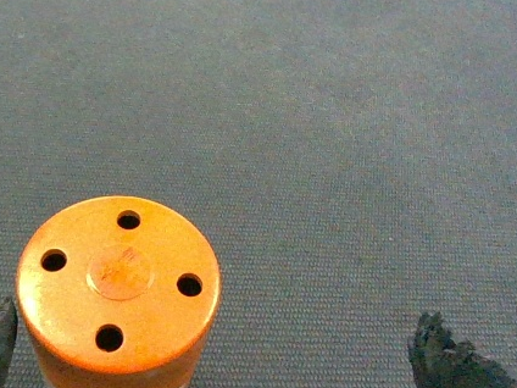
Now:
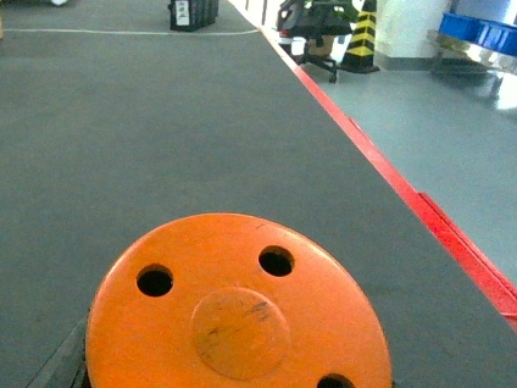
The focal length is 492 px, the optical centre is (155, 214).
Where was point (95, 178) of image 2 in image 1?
[158, 10]
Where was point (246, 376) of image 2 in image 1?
moved
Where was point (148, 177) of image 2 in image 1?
[250, 13]
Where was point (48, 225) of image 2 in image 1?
[91, 105]
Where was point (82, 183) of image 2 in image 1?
[136, 19]
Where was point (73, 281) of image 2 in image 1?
hidden
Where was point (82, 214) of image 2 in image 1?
[151, 82]
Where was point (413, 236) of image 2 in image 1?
out of view
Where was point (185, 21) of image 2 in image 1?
out of view
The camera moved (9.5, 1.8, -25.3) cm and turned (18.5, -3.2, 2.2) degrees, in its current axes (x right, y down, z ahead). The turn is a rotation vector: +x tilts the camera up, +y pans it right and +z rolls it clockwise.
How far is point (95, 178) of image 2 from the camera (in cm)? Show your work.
Same point in image 1: (158, 10)
Lens distortion: small
Corrected for the turn = (158, 10) rotated by (-18.5, 3.2, -2.2) degrees = (180, 179)
Shift in x = 180 - 95 = 85 px
Pixels from centre = 180 - 155 = 25 px
Depth = (focal length * move right - pixels from centre * move ahead) / shift = (492 * 9.5 - 25 * (-25.3)) / 85 = (4674 - (-632.5)) / 85 = 5306.5 / 85 = 62.4 cm
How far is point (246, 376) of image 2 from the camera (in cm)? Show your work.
Same point in image 1: it moved, so can't triangulate
Estimated depth: about 6.8 cm
